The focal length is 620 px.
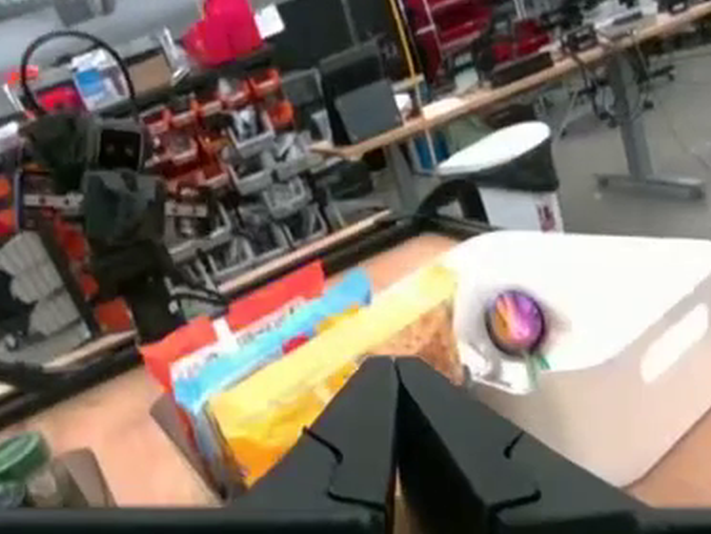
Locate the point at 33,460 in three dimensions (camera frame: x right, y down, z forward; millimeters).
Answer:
(-179, 107, 331)

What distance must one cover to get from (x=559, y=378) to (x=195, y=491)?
275 mm

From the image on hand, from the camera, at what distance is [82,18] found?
440.8 cm

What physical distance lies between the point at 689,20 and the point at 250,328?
117.11 inches

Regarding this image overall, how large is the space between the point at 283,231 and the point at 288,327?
2.174 meters

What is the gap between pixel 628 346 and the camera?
0.287 meters

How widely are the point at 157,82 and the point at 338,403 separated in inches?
97.59

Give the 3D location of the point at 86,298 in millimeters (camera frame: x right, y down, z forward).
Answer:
(-1176, 138, 2638)

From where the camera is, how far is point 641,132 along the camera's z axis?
311.3cm

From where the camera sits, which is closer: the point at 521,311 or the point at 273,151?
the point at 521,311

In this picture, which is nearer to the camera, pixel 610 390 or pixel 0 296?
pixel 610 390

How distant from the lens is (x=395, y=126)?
248.1 cm

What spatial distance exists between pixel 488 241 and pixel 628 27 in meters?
2.751

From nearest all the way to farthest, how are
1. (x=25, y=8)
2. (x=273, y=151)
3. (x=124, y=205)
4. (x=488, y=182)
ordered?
(x=124, y=205) < (x=488, y=182) < (x=273, y=151) < (x=25, y=8)

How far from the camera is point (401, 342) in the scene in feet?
0.895

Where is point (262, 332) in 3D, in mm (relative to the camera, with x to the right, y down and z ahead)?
(-52, 36, 339)

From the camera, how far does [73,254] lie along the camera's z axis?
8.368ft

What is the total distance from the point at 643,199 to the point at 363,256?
102.92 inches

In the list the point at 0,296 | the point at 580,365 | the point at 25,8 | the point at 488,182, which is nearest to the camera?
the point at 580,365

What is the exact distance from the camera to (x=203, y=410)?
0.307 metres

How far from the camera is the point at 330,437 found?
7.3cm

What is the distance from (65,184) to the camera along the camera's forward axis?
608 millimetres
